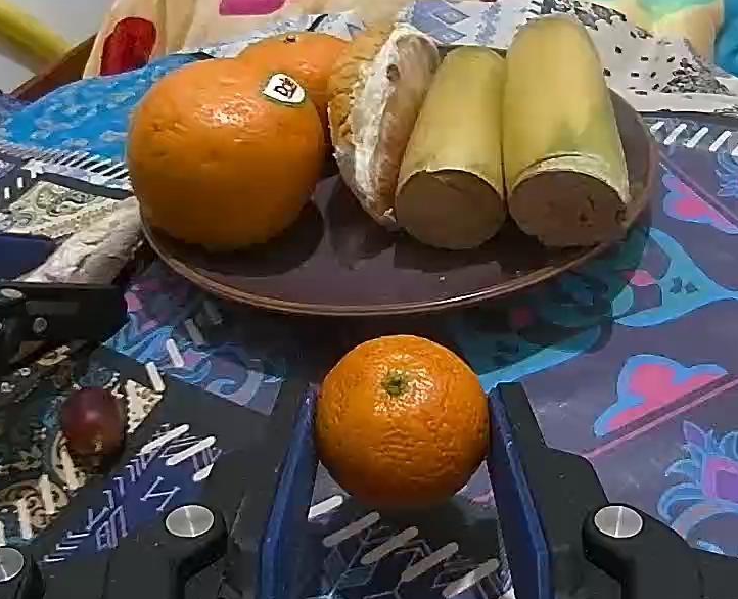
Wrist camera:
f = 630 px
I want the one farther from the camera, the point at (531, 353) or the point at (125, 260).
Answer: point at (125, 260)
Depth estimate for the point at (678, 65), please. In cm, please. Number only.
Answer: 34.8
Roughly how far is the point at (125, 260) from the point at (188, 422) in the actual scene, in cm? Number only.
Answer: 8.0
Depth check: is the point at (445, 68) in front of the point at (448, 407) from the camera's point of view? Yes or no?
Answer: No
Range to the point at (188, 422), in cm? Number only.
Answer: 17.1
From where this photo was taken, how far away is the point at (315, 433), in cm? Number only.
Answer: 11.5
